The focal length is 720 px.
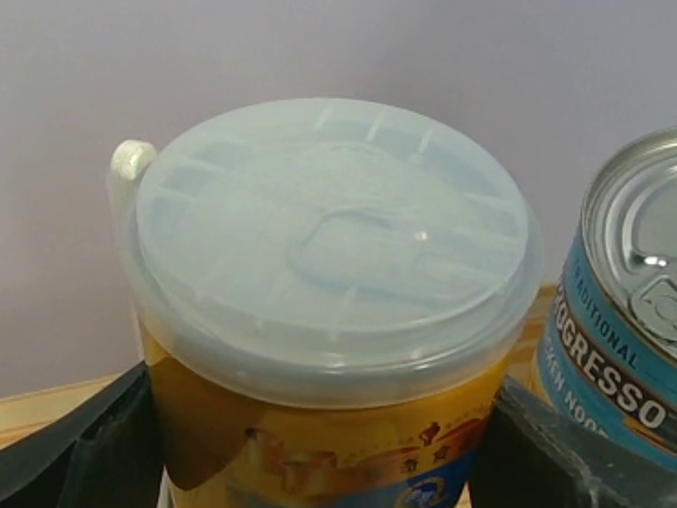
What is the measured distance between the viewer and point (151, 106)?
0.342 m

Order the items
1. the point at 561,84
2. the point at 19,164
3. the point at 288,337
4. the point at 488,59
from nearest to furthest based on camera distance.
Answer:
the point at 288,337 < the point at 19,164 < the point at 488,59 < the point at 561,84

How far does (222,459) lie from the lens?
10.7 cm

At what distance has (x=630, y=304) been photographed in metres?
0.160

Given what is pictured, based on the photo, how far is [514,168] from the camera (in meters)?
0.457

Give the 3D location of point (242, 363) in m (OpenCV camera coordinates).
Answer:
(-0.012, 0.014, 0.091)

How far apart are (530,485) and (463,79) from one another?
0.326 meters

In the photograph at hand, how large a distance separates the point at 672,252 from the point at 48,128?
0.274 m

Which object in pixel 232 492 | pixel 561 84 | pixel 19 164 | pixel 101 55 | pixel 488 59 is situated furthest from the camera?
pixel 561 84

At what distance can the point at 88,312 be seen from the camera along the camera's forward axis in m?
0.417

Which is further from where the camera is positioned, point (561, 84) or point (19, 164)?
point (561, 84)

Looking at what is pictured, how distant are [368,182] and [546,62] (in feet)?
1.076

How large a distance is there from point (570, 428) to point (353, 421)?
0.032m

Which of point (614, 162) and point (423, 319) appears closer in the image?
point (423, 319)

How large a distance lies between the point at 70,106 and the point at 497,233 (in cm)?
27.2

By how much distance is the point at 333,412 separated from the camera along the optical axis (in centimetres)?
9.4

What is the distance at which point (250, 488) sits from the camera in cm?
10.9

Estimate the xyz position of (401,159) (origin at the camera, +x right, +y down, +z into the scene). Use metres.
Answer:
(0.010, -0.016, 0.119)

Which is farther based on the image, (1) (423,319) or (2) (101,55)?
(2) (101,55)

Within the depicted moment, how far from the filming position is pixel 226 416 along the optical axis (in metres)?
0.099

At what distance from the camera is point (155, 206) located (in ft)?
0.348

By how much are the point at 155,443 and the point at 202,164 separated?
5.4 cm

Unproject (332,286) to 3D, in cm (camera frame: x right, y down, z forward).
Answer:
(-0.1, 0.5, 9.8)
